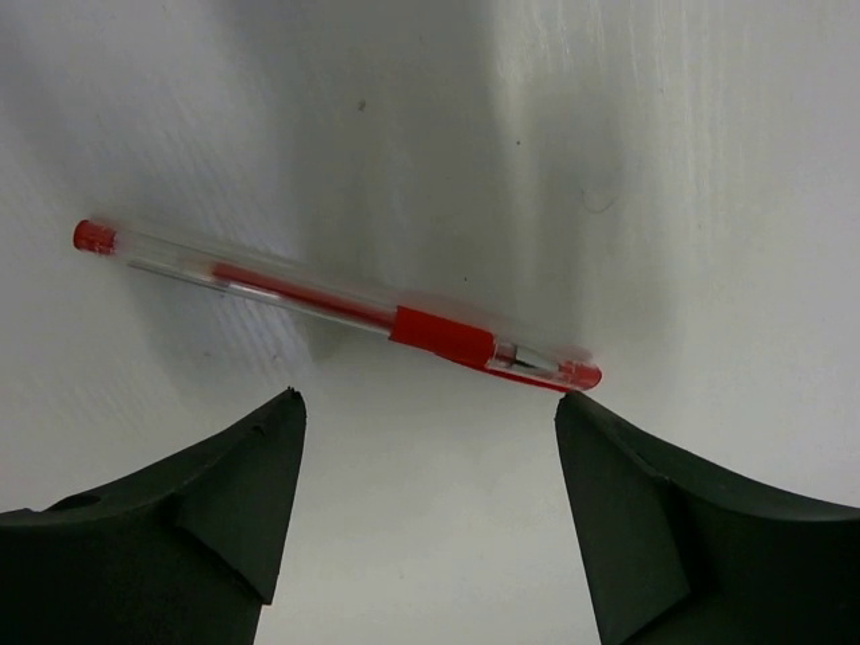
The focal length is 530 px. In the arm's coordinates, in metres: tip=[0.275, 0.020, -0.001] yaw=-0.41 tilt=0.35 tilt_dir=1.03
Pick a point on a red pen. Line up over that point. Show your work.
Red pen: pixel (336, 307)
Spot straight below the gripper: (427, 372)
Offset right in the picture ≈ -0.026 m
Offset up in the picture ≈ 0.024 m
Picture right, in the arm's axes = (cos(yaw), sin(yaw)) = (cos(-0.41), sin(-0.41)) = (0.917, -0.399)
Picture up, in the arm's axes = (-sin(yaw), cos(yaw)) = (0.399, 0.917)
Move = offset right × picture right + offset up × picture up = -0.026 × (0.917, -0.399) + 0.024 × (0.399, 0.917) = (-0.014, 0.032) m
Goal = tip + move = (0.275, 0.020) + (-0.014, 0.032) = (0.261, 0.052) m
Distance to move = √((-0.014)² + 0.032²) = 0.035 m
Lined up to begin with (within 0.02 m)? 0.035 ≥ 0.02, so no
